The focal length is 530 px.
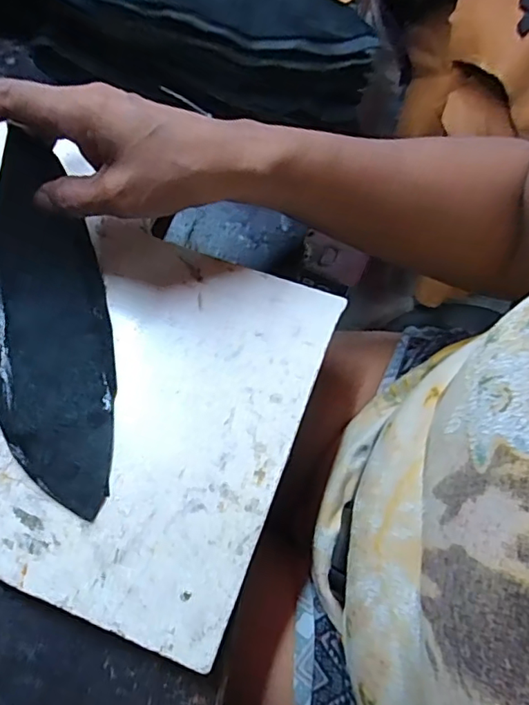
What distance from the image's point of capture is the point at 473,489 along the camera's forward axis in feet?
0.690

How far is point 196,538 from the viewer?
26.5cm

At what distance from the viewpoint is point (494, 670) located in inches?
7.04

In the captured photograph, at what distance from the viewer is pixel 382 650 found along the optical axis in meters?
0.259

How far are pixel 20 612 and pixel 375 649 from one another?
0.185 metres

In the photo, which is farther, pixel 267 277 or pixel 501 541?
pixel 267 277

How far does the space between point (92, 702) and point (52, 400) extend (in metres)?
0.158

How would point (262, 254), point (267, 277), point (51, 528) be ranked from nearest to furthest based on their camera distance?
point (51, 528) < point (267, 277) < point (262, 254)

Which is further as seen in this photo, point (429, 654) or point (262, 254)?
point (262, 254)

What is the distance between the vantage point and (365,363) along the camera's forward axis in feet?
1.333

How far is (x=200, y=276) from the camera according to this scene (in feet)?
1.091

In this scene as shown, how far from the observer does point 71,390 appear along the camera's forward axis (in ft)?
0.940

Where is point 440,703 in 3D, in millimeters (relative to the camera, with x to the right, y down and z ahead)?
(63, 132, 200)

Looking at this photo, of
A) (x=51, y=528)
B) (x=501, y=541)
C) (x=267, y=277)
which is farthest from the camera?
(x=267, y=277)

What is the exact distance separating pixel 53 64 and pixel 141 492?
0.341 meters

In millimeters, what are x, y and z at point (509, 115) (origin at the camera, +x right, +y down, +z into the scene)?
(342, -339, 890)

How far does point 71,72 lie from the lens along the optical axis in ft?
1.337

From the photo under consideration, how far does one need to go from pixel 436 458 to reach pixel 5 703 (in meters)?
0.240

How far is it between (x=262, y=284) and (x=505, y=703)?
23.6 centimetres

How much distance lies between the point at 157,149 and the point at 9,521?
20.5 centimetres

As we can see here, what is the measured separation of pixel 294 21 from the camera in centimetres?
35.4

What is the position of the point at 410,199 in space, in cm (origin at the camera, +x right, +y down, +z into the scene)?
(7.8, -8.5, 33.4)
